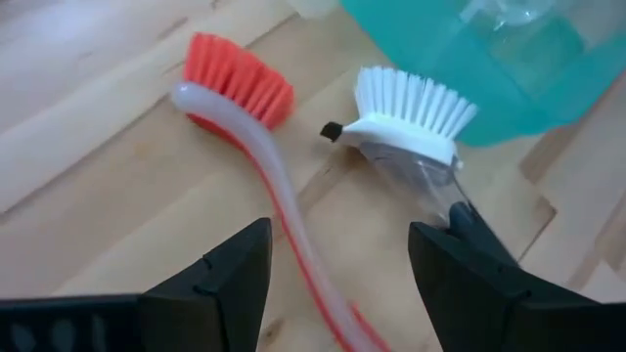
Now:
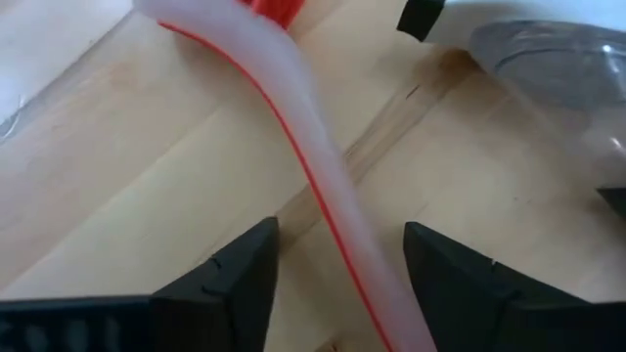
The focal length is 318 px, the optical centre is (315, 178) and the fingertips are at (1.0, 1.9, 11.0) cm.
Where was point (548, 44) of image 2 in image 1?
[394, 156]
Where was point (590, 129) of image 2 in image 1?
[420, 199]
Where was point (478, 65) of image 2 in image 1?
[365, 157]
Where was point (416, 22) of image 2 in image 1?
[330, 133]
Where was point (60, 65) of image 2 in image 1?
[98, 140]
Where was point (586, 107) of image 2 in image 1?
[416, 188]
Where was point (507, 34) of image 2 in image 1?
[375, 147]
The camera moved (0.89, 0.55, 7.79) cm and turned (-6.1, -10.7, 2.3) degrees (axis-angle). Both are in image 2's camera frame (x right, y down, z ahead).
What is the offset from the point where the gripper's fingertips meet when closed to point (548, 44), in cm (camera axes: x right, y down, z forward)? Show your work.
Match in image 1: (394, 156)
Lens distortion: small
With the camera's turn undone = (394, 156) rotated by (6.1, 10.7, -2.3) degrees = (461, 114)
Parallax in x = 461 - 548 = -87 px
Pixels from centre = 461 - 315 = 146 px
Depth = (focal length * move right - pixels from centre * move ahead) / parallax = (318 * 0.89 - 146 * 7.79) / (-87) = (283.02 - 1137.34) / (-87) = -854.32 / (-87) = 9.8 cm
Right of the camera = (x - centre x) * depth / focal length = (548 - 315) * 9.8 / 318 = 7.2 cm
Down from the camera = (y - centre y) * depth / focal length = (44 - 178) * 9.8 / 318 = -4.1 cm
From the fingertips = (right, down, depth) - fingertips = (7.2, -4.1, 9.8) - (1.0, 1.9, 11.0) = (6.2, -6.0, -1.2) cm
Between the fingers? no
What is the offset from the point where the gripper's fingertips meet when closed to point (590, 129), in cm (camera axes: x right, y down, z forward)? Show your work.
Match in image 1: (420, 199)
Lens distortion: small
With the camera's turn undone = (420, 199) rotated by (6.1, 10.7, -2.3) degrees = (491, 160)
Parallax in x = 491 - 590 = -99 px
Pixels from centre = 491 - 315 = 176 px
Depth = (focal length * move right - pixels from centre * move ahead) / parallax = (318 * 0.89 - 176 * 7.79) / (-99) = (283.02 - 1371.04) / (-99) = -1088.02 / (-99) = 11.0 cm
Right of the camera: about 9.7 cm
Down from the camera: about -1.7 cm
From the fingertips = (right, down, depth) - fingertips = (9.7, -1.7, 11.0) - (1.0, 1.9, 11.0) = (8.7, -3.6, 0.0) cm
Between the fingers? no
